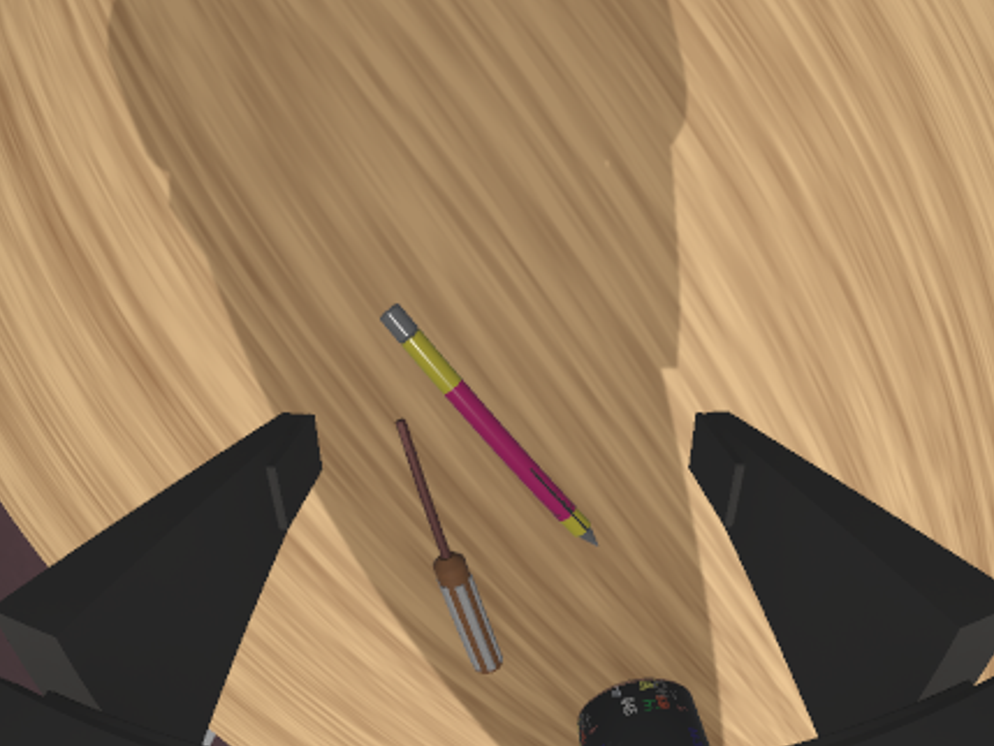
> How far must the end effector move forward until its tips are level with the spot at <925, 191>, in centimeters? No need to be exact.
Something like 3 cm.
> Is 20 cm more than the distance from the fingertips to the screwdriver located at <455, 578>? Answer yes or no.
Yes
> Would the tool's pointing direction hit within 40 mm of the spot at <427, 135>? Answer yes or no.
No
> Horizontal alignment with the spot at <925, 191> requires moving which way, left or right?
right
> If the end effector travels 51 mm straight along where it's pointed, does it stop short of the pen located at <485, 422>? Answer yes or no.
No
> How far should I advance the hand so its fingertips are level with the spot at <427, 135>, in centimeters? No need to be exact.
4 cm or so.
